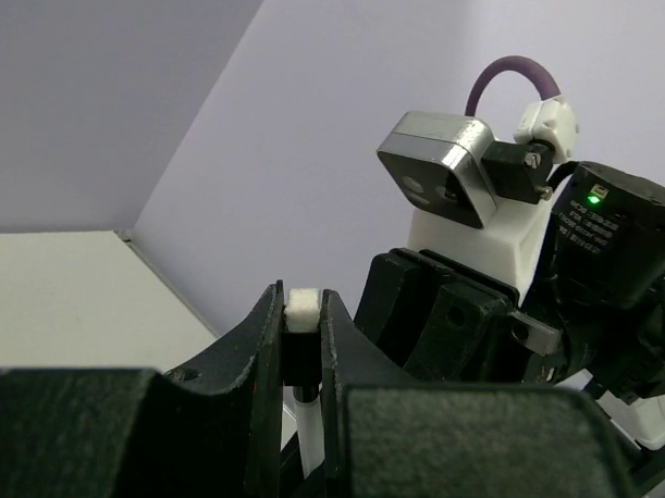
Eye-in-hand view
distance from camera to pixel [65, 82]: 60.8 cm
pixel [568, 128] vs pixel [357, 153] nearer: pixel [568, 128]
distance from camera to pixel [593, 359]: 24.5 cm
